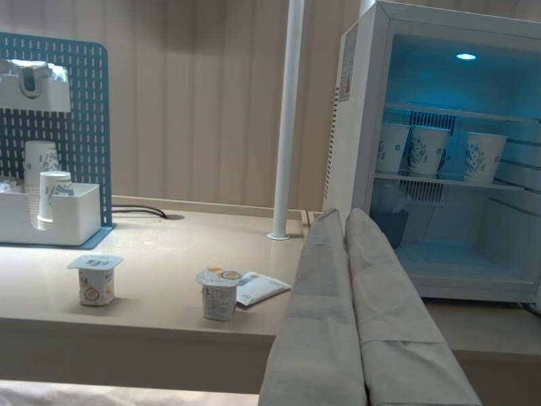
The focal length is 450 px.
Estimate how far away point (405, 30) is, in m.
0.641
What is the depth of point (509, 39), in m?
0.660
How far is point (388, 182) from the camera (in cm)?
87.2
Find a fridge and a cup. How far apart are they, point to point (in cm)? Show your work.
Fridge: at (533, 160), depth ≈ 80.0 cm
Cup: at (484, 145), depth ≈ 80.0 cm
Gap across the image ≈ 9.1 cm
Depth gap = 80.0 − 80.0 = 0.0 cm
Straight-line distance = √(gap across the image² + depth gap²) = √(9.1² + 0.0²) = 9.1 cm
